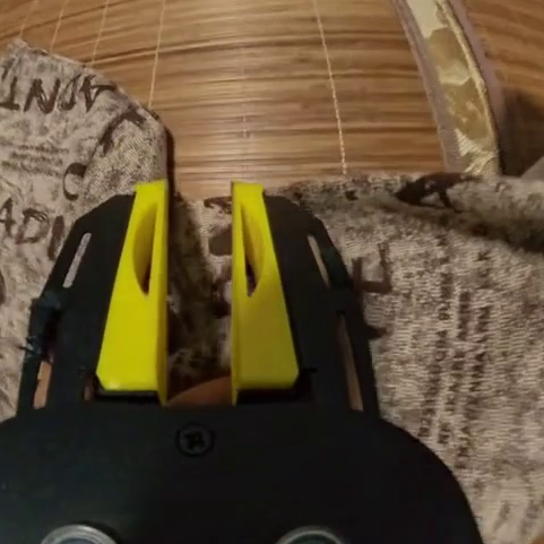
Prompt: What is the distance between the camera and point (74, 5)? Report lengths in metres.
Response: Around 0.228 metres.

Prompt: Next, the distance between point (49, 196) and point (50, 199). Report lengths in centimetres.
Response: Around 0.3 centimetres.

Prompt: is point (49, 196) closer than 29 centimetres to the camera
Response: Yep.

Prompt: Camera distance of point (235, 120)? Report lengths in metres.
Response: Around 0.218 metres.

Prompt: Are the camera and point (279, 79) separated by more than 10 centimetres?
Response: Yep.

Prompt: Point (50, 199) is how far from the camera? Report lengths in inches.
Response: Around 8.2 inches.

